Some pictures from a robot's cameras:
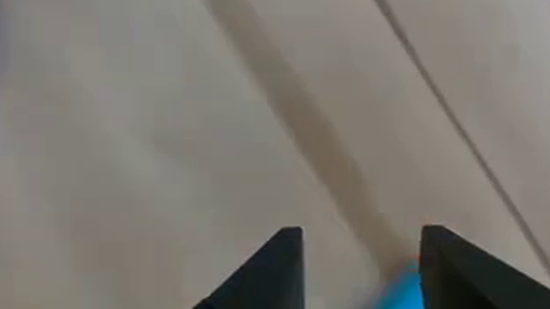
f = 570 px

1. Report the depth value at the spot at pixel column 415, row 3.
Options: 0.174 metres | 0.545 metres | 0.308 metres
0.174 metres
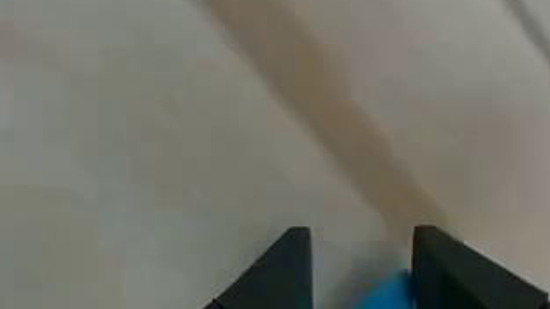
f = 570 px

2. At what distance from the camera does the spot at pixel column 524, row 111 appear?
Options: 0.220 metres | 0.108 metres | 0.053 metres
0.108 metres
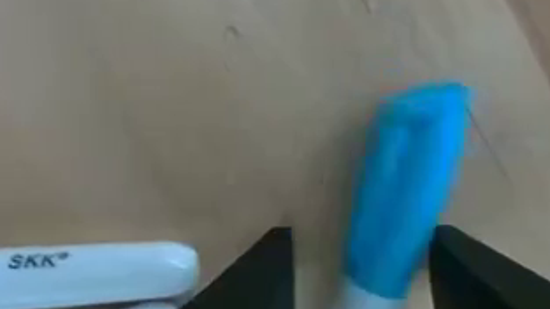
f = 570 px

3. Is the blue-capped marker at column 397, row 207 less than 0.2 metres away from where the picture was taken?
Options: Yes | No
Yes
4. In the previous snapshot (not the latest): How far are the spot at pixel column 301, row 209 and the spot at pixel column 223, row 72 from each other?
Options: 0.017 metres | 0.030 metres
0.030 metres
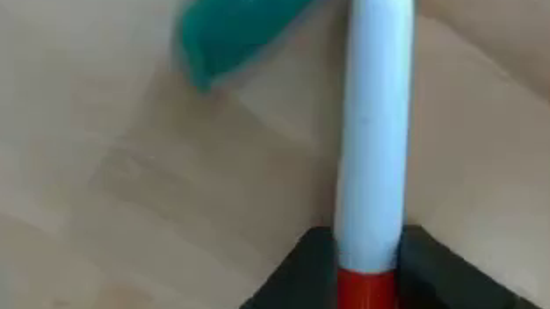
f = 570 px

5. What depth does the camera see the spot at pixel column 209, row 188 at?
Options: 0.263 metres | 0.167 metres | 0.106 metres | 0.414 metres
0.106 metres
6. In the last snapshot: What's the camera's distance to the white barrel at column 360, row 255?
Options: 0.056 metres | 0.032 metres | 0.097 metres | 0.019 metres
0.097 metres
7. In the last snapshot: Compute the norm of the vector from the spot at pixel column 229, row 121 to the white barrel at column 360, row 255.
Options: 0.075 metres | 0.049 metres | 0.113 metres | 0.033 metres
0.033 metres
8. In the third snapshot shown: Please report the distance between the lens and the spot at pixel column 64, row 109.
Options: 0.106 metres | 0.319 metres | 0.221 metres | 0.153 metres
0.106 metres
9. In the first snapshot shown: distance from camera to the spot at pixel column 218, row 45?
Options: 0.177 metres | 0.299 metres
0.177 metres
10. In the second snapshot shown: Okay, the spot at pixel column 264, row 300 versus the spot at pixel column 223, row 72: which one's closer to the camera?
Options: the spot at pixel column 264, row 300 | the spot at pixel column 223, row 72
the spot at pixel column 264, row 300
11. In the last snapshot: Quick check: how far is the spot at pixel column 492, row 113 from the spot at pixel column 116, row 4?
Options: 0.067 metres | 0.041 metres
0.067 metres
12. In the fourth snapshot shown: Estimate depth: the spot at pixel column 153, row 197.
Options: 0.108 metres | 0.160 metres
0.108 metres
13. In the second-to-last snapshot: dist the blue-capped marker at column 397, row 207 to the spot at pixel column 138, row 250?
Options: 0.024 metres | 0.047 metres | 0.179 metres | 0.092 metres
0.047 metres
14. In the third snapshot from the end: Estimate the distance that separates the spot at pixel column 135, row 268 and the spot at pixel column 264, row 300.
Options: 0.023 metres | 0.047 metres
0.047 metres
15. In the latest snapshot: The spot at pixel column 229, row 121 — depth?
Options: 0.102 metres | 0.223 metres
0.102 metres
